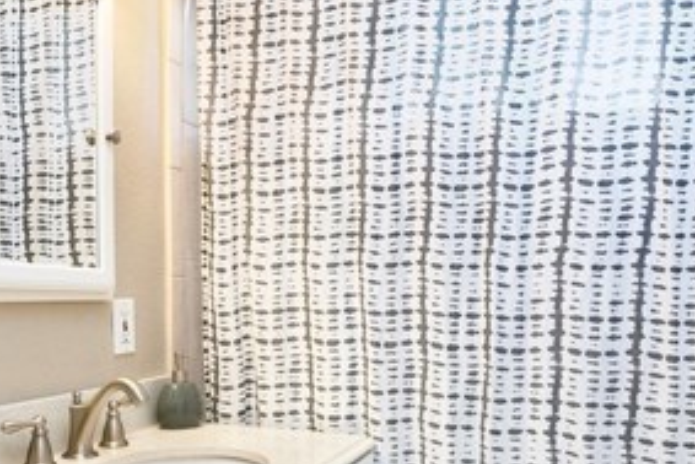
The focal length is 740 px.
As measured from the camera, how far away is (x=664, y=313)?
4.61ft

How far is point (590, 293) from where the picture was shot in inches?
56.9

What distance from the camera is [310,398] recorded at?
5.32 feet

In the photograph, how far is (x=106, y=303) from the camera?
149 centimetres

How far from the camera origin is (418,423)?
61.1 inches

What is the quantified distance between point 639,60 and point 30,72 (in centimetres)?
113

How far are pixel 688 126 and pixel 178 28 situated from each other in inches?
45.1

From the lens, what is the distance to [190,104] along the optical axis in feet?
5.97

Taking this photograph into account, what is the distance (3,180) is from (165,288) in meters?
0.56

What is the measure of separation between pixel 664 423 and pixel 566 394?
18cm

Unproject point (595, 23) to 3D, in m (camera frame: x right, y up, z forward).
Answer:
(0.48, 0.41, 1.48)

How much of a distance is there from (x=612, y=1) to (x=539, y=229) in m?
0.46

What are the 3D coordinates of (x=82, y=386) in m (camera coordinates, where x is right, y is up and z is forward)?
(-0.52, -0.30, 1.40)

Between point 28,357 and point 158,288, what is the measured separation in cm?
44

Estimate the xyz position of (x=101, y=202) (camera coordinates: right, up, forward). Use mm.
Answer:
(-493, 58, 1453)

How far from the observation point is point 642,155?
4.70 feet

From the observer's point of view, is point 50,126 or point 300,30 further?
point 300,30

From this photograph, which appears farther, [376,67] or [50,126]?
[376,67]

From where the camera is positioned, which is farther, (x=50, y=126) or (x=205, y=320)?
(x=205, y=320)

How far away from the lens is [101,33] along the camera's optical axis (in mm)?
1473

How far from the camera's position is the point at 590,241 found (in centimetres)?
145
